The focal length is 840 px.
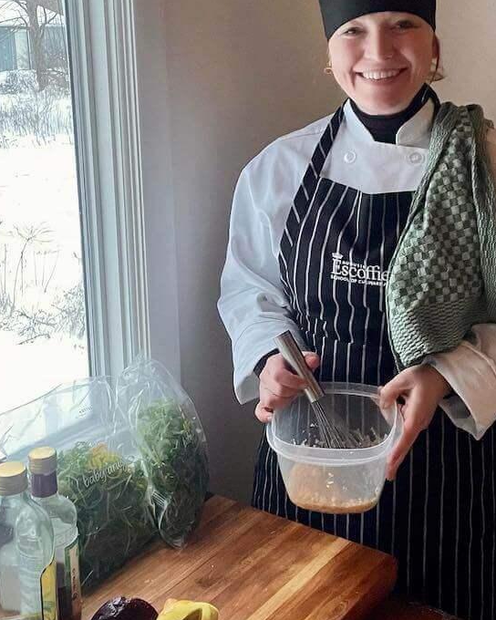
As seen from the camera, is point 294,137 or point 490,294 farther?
point 294,137

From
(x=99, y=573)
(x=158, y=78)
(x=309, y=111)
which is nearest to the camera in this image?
(x=99, y=573)

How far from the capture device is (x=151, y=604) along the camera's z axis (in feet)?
3.16

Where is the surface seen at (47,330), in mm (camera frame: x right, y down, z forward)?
(-288, 30, 1222)

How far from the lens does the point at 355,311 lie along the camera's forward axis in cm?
115

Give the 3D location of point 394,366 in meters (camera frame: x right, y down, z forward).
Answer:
(0.20, 0.08, 1.15)

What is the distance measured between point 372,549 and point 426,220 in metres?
0.42

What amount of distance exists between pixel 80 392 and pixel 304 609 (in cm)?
39

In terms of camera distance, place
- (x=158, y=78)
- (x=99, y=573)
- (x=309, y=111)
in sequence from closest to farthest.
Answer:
(x=99, y=573) → (x=158, y=78) → (x=309, y=111)

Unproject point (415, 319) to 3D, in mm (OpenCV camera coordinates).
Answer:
(206, 12, 1030)

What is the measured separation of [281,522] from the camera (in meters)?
1.13

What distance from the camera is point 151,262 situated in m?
1.26

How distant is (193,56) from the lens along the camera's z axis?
4.20 feet

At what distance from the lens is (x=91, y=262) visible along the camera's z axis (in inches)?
49.6

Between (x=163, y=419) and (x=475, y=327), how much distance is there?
1.41 ft

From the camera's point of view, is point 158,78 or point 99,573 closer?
point 99,573

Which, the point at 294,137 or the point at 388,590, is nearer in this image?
the point at 388,590

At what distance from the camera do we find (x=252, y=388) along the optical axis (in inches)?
48.5

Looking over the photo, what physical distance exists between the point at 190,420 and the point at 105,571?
8.8 inches

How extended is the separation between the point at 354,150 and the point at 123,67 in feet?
1.11

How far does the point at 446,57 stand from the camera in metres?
1.50

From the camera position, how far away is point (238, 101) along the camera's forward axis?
1.38 metres

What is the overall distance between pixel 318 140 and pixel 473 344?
38 cm
